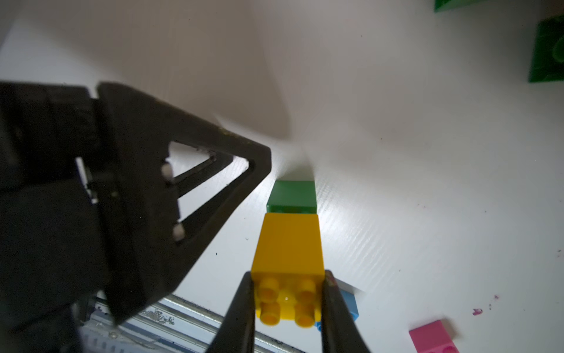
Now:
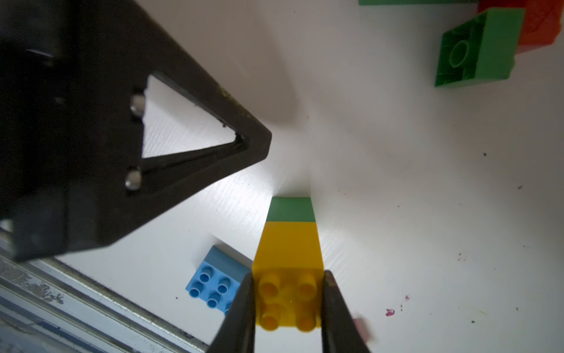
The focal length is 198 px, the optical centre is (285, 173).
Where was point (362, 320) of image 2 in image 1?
[446, 319]
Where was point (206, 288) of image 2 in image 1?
hidden
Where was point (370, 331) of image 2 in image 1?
[457, 330]
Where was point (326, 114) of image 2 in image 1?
[402, 133]
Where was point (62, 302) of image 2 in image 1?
[173, 323]
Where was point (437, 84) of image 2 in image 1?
[533, 79]
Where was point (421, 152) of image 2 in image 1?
[511, 153]
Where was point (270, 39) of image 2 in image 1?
[339, 70]
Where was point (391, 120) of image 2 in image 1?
[475, 126]
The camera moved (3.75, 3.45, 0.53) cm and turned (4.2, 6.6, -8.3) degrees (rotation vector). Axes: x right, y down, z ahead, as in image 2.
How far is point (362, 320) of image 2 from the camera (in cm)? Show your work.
Match in image 1: (446, 319)
Lens distortion: small, but non-square pixels can throw off triangulation
Depth ≈ 18.6 cm
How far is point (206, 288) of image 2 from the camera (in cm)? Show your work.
Match in image 1: hidden, so can't triangulate
Depth ≈ 15.6 cm
